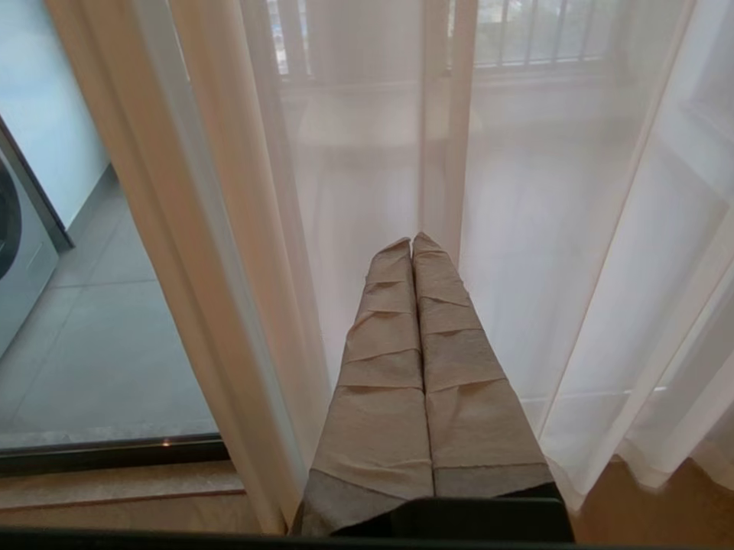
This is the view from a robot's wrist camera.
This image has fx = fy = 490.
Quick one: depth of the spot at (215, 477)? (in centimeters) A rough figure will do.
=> 105 cm.
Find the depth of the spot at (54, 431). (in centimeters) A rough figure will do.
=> 116 cm.
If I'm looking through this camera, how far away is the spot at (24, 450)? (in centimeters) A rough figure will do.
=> 107 cm.
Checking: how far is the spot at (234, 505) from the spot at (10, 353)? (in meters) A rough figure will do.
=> 0.80 m.
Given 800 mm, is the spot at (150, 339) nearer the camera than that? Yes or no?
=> No.
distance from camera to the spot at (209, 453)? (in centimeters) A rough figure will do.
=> 107 cm.
